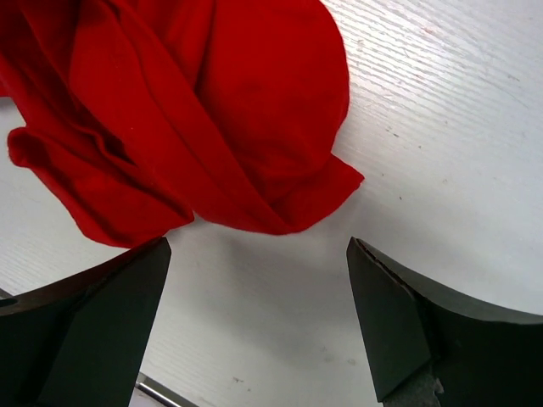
(1) L/R offset to the red cloth at (166, 109) from the tips? Give it in centimetres.
Solution: left: 3.0 cm
(2) How far forward until the jaws are level with the red cloth at (166, 109)? Give it in centimetres.
Solution: 1.6 cm
